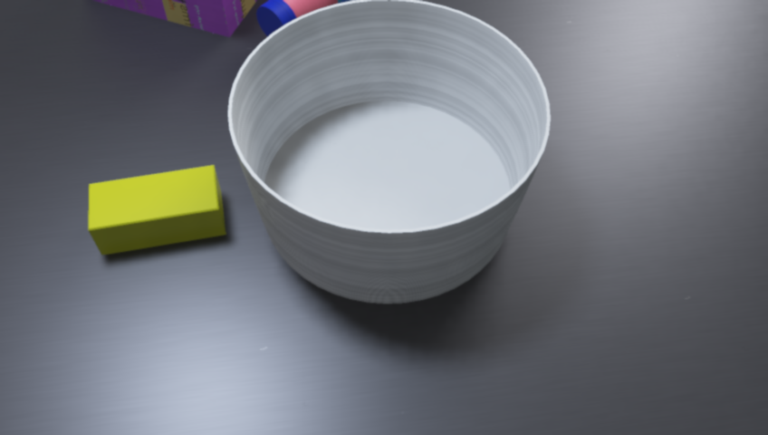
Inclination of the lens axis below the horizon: 54 degrees
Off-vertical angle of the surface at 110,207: 90 degrees
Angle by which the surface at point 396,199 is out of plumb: 90 degrees
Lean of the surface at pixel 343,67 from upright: 6 degrees
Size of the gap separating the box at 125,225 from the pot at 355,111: 2 cm
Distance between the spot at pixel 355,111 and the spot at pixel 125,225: 17 cm
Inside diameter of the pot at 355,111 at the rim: 17 cm
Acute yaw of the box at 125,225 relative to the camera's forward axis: 77 degrees
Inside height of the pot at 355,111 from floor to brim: 8 cm
